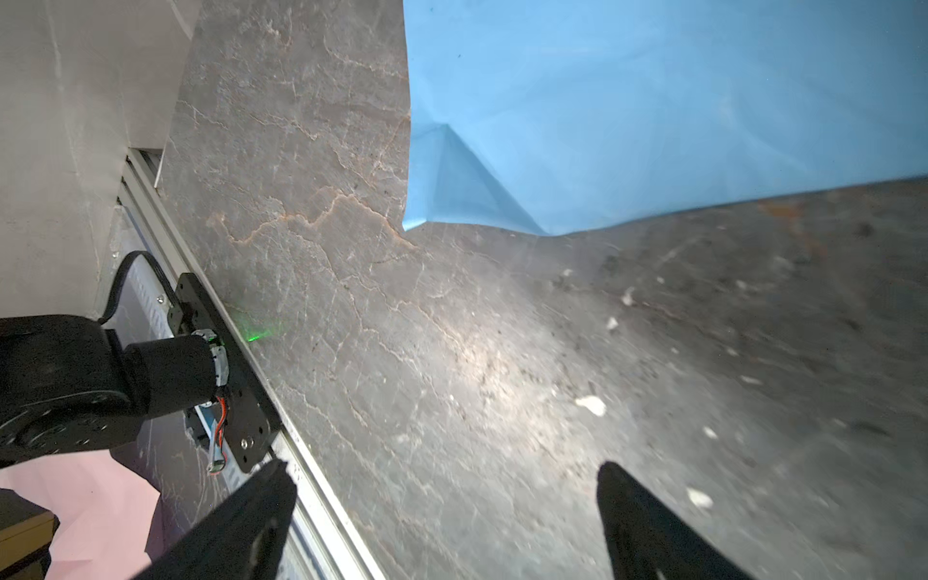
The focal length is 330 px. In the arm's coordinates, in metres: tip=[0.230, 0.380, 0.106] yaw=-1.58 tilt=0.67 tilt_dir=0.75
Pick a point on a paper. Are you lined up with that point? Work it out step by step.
Paper: at (597, 113)
Where the gripper would land if lowered vertically: (531, 393)
Offset right in the picture ≈ 0.032 m
Offset up in the picture ≈ 0.129 m
Picture right, in the arm's axes = (cos(yaw), sin(yaw)) = (cos(-1.58), sin(-1.58)) = (-0.009, -1.000)
Picture up, in the arm's axes = (-sin(yaw), cos(yaw)) = (1.000, -0.009)
Move = offset right × picture right + offset up × picture up = 0.032 × (-0.009, -1.000) + 0.129 × (1.000, -0.009) = (0.129, -0.033) m
Target = tip + move = (0.230, 0.380) + (0.129, -0.033) = (0.359, 0.347) m
Length of the move = √(0.129² + (-0.033)²) = 0.133 m
Lined up (within 0.02 m)? 0.133 ≥ 0.02, so no
